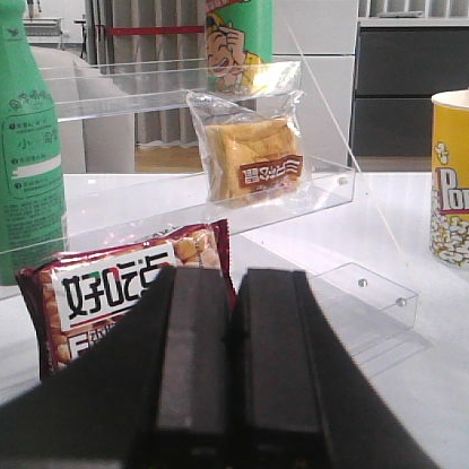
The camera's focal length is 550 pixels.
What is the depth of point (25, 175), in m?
0.344
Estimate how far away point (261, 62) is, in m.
0.528
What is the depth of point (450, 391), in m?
0.416
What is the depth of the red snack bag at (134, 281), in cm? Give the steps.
Real size ≈ 14.0 cm
Edges: (33, 323), (229, 243)
Size in the image = √((229 − 33)² + (323 − 243)²) = 212 px
Distance = focal length × real size ÷ size in the image = 550 × 14.0 ÷ 212 = 36.3 cm
